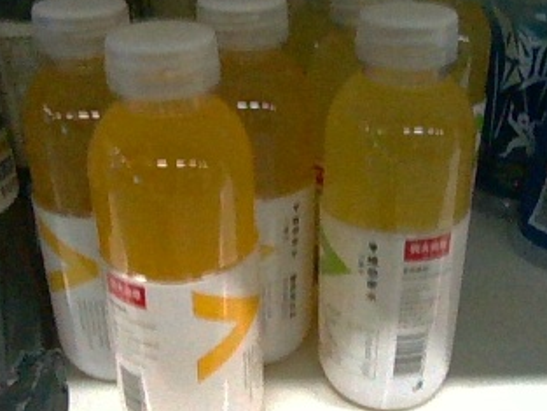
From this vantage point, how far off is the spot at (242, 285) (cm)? 28.0 cm
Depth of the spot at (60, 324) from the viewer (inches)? 13.7 in
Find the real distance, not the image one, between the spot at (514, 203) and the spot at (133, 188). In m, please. 0.329 m
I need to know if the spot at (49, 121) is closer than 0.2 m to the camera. no
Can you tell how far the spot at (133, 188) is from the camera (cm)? 25.2 cm
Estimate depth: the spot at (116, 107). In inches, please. 10.2 in
